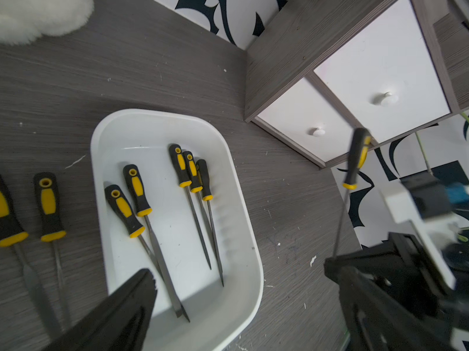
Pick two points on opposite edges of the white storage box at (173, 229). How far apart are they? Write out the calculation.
Actual span: about 16.3 cm
Edges: (101, 238), (249, 220)
Span in pixels = sqrt((249 - 101)^2 + (238 - 220)^2) = 149 px
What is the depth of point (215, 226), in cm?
29.9
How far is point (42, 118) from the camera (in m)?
0.21
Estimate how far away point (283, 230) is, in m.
0.41
